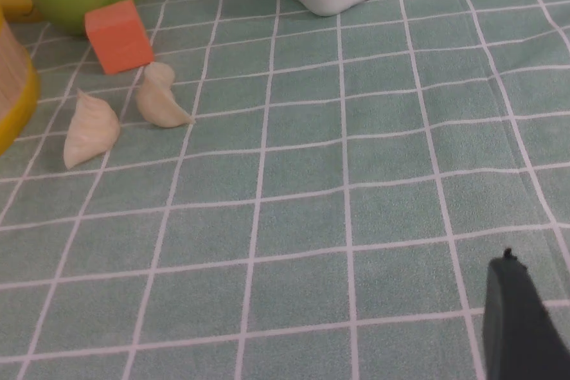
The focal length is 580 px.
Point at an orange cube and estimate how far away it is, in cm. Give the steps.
Location: (119, 36)
Endpoints: (105, 6), (130, 70)
Apparent size = sqrt((130 - 105)^2 + (70 - 6)^2) = 69 px
Physical size: about 4.6 cm
Depth = focal length * physical size / apparent size = 580 * 4.6 / 69 = 38.7 cm
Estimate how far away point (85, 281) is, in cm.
28.3
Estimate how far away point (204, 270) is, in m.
0.279
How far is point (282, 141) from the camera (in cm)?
34.0
